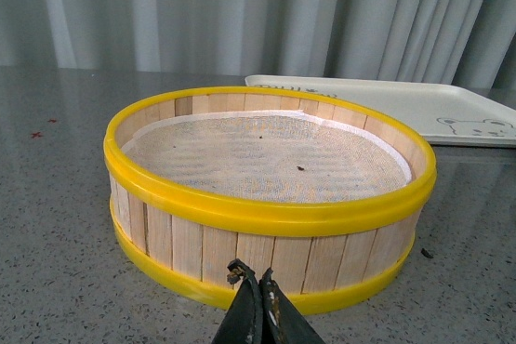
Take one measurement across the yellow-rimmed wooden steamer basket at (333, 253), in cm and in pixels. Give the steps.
Actual size ≈ 17.2 cm
Edges: (112, 189), (420, 210)
Size in pixels = √((420 − 112)² + (210 − 189)²) = 309 px
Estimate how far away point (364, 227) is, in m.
0.176
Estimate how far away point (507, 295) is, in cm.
22.1
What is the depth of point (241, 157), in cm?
30.6
